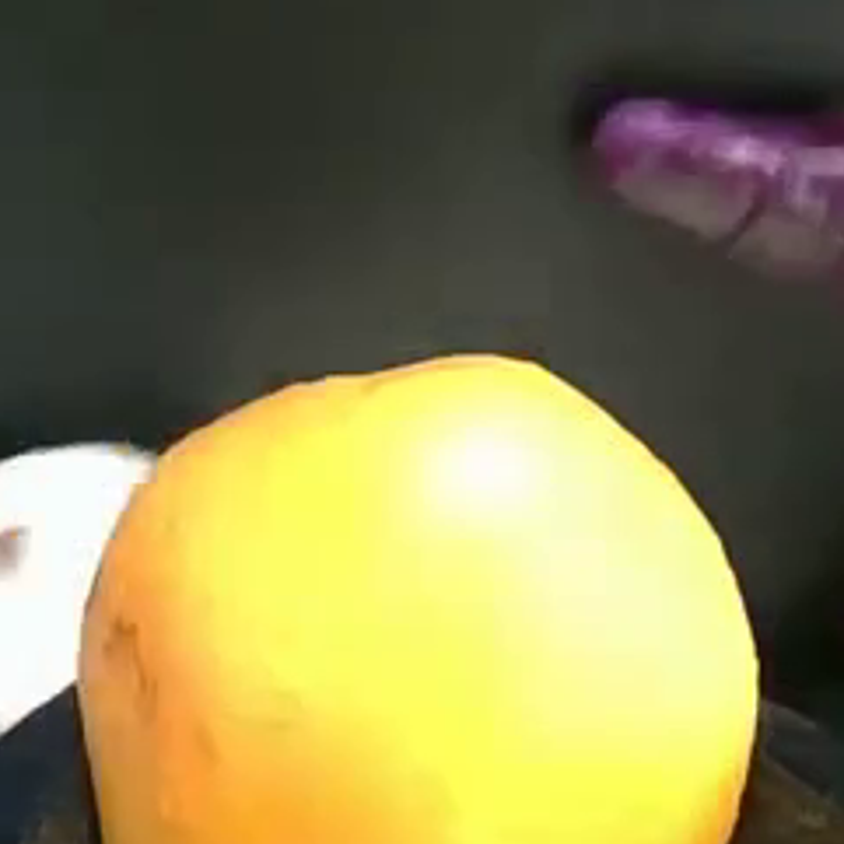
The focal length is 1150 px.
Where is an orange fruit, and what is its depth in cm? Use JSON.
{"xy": [418, 712], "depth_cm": 7.3}
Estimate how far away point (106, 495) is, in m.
0.171
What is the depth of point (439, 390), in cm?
8.2
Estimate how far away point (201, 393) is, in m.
0.174
